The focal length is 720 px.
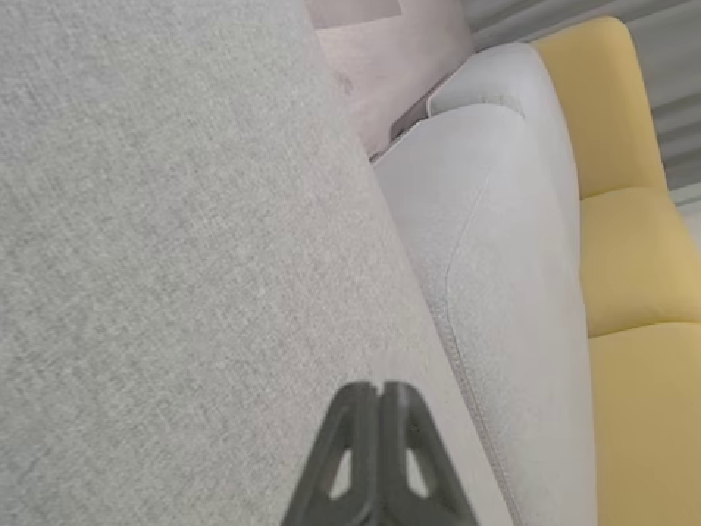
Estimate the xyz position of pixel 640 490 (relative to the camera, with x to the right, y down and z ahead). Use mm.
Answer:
(471, 368, 1116)

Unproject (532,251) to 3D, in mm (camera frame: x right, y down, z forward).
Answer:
(260, -15, 1024)

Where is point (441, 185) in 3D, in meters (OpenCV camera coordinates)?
(0.115, -0.095, 0.914)

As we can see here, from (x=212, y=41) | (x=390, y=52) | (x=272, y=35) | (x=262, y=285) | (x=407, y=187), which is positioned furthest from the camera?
(x=390, y=52)

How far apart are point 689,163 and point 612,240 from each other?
159.1 cm

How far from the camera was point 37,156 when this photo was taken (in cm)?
18.0

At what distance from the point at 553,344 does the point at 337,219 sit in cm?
66.4

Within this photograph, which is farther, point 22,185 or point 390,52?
point 390,52

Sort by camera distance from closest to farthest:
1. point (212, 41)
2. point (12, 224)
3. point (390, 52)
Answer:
point (12, 224), point (212, 41), point (390, 52)

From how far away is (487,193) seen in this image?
95.4 cm

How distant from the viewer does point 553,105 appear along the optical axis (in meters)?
2.210

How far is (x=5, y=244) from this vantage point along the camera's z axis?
0.162 meters

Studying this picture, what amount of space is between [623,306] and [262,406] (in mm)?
1698

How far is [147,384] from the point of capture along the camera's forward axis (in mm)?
188

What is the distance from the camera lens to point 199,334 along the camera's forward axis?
0.212 m

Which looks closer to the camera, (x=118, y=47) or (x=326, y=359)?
(x=118, y=47)

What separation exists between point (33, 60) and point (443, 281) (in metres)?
0.507

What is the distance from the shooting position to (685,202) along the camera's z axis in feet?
10.886

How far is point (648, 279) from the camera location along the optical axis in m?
1.849

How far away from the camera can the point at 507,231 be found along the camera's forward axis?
2.963 ft

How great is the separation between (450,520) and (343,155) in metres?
0.324

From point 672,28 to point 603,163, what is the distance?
1094mm

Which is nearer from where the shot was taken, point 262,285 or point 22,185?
point 22,185
